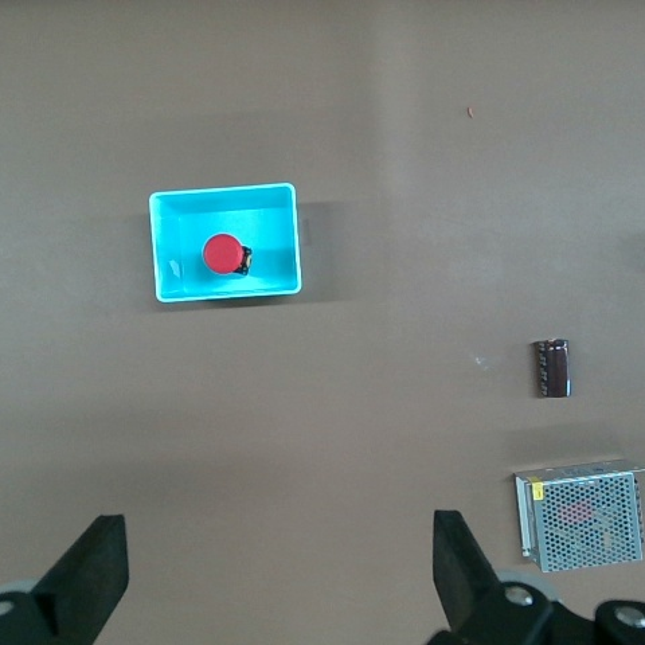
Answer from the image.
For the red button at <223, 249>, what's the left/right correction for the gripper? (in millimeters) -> Left: 79 mm.
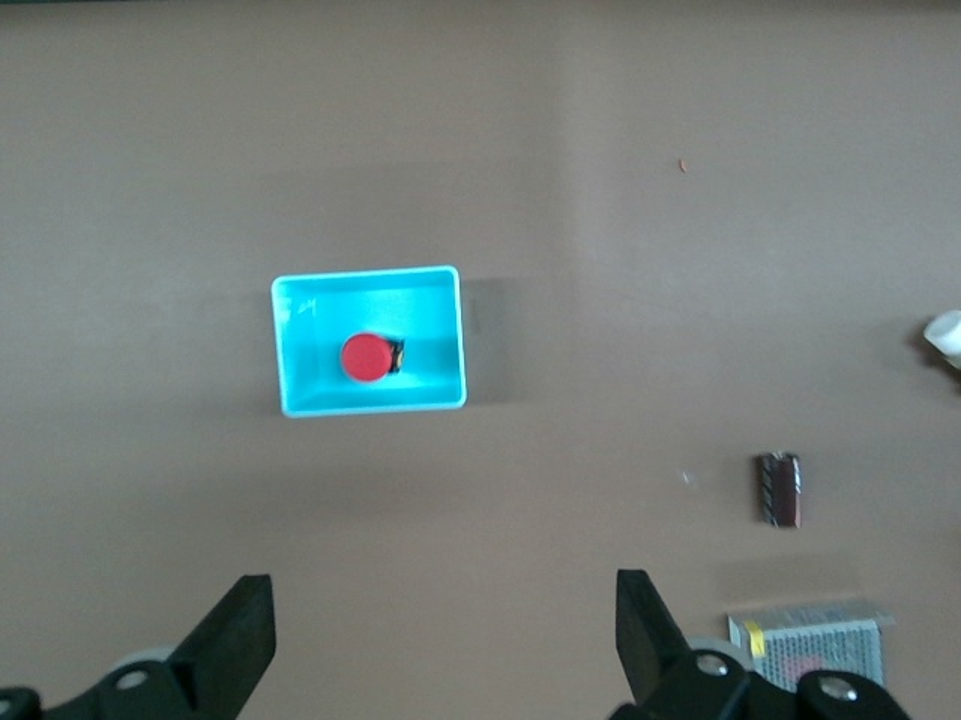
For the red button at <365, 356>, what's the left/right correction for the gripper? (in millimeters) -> Left: 80 mm.
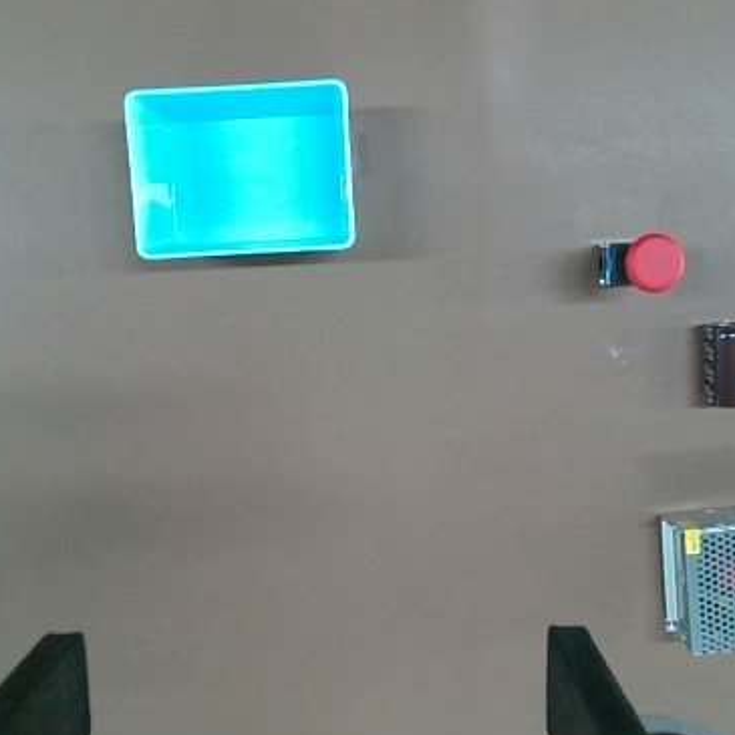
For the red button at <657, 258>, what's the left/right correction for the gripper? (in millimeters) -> Right: 196 mm.
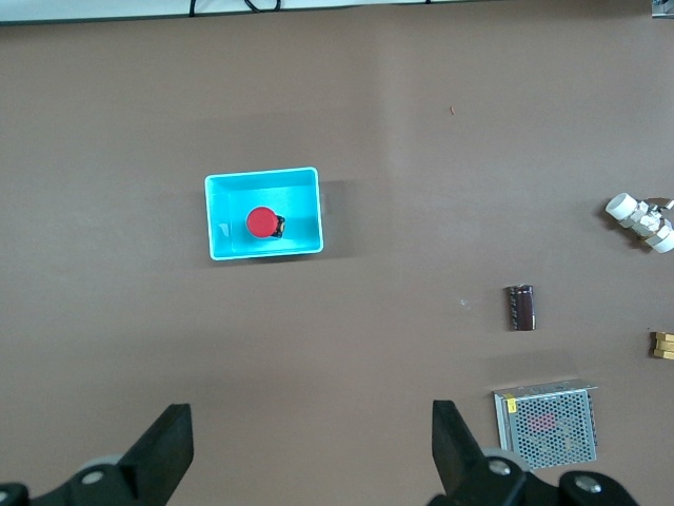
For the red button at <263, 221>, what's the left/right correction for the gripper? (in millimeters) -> Left: 85 mm.
